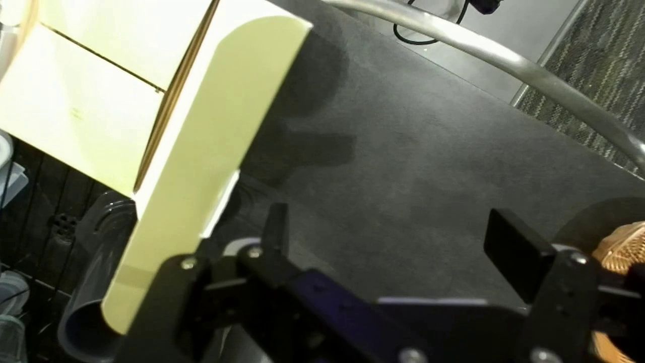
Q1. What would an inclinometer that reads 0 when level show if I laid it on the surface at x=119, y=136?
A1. Approximately 0°.

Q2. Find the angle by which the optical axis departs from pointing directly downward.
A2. Approximately 17°.

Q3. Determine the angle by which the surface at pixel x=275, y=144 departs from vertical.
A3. Approximately 90°.

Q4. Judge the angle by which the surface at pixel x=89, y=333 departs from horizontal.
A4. Approximately 84°.

